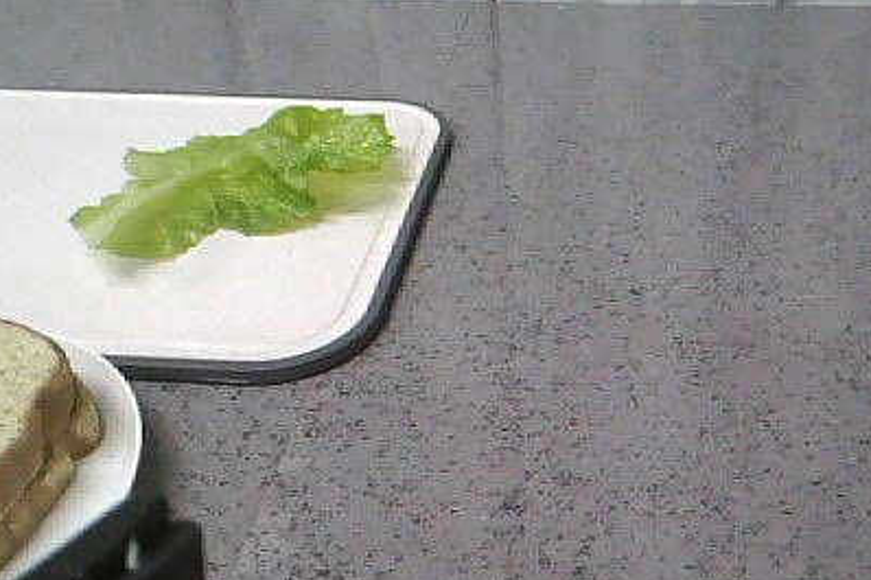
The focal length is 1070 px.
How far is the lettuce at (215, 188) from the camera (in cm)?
48.9
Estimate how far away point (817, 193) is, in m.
0.533
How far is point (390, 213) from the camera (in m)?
0.511
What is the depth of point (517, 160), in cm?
56.8
